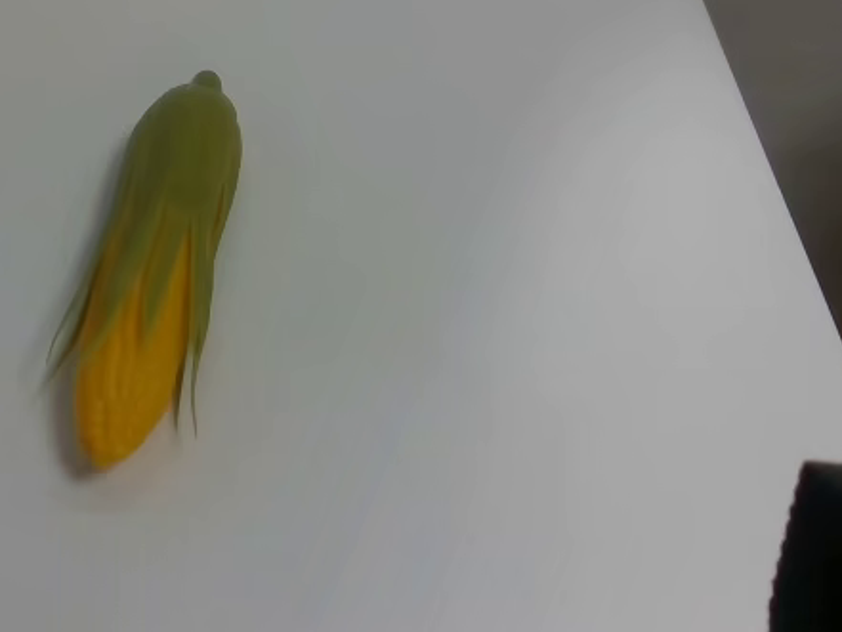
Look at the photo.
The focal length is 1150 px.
Q1. Relative to my gripper, is the corn cob on the left or the right?
A1. Left.

Q2. Depth to the corn cob, please.
A2. 0.428 meters.

